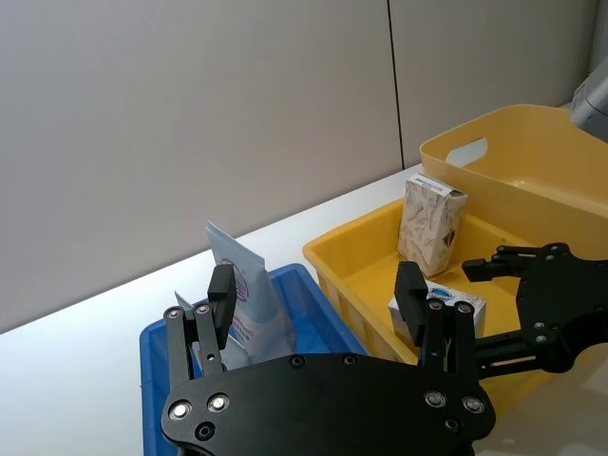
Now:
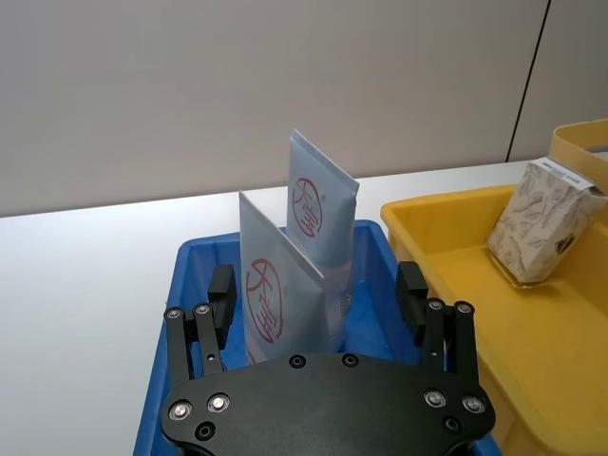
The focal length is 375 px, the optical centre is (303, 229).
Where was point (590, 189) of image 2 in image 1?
[451, 193]
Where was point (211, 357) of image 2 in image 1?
on the gripper
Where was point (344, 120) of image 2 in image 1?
[254, 176]
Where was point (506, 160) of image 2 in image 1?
[402, 167]
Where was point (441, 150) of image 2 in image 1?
[345, 176]
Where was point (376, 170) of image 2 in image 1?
[295, 208]
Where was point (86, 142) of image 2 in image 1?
[21, 262]
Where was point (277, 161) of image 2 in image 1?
[206, 226]
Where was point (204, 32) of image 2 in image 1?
[109, 139]
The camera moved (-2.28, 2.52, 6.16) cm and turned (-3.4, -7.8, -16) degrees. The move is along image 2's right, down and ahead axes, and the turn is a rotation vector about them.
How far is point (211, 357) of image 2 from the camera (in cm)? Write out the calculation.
Match in image 1: it moves with the camera, so can't triangulate
Depth ≈ 13.8 cm
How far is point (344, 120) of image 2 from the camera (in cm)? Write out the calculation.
Match in image 1: (254, 176)
Lens distortion: small
With the camera's turn undone = (254, 176) rotated by (3.4, 7.8, 16) degrees = (324, 149)
Disparity in y = 149 - 120 = 29 px
Pixels from centre = 149 - 229 = -80 px
Depth = (focal length · move down - pixels from centre · move ahead) / disparity = (375 · 2.52 - (-80) · 6.16) / 29 = (945 - (-492.8)) / 29 = 1437.8 / 29 = 49.6 cm
